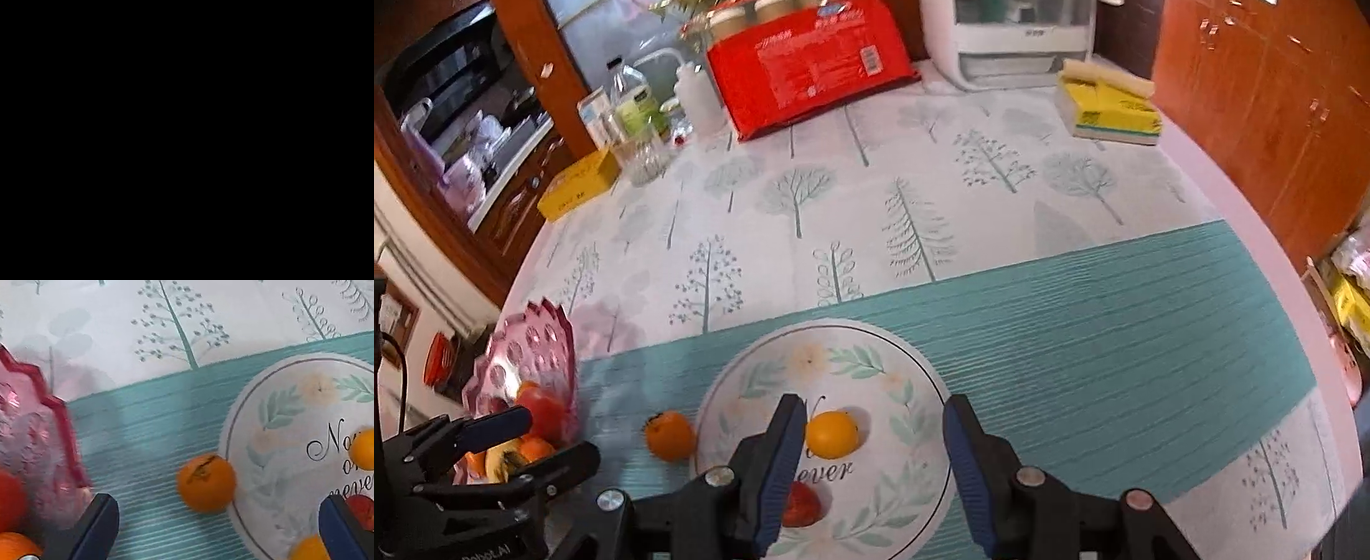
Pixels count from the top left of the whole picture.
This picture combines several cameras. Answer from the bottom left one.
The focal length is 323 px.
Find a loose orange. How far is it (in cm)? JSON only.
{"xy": [206, 482], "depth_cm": 20.0}
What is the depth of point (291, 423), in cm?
25.5
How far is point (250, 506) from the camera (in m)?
0.23
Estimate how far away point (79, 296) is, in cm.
30.4
